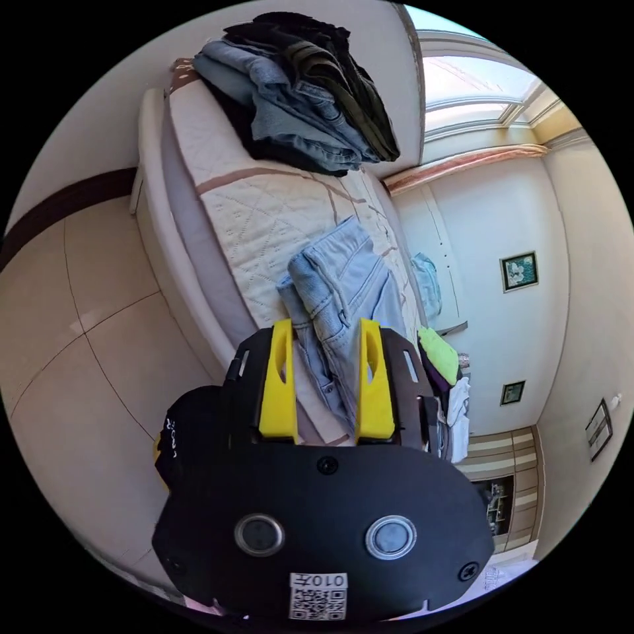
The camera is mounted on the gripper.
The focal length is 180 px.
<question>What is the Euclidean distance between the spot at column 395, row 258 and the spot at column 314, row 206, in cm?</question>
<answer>Approximately 72.5 cm.</answer>
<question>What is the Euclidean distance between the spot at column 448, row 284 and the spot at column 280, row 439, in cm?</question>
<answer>Approximately 295.4 cm.</answer>
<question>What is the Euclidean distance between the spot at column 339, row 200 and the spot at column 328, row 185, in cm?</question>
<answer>Approximately 4.6 cm.</answer>
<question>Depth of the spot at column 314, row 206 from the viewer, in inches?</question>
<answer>Its depth is about 9.8 in.</answer>
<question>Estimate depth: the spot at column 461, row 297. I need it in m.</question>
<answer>I'd say 2.231 m.</answer>
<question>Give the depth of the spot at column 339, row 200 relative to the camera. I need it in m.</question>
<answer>Estimated at 0.361 m.</answer>
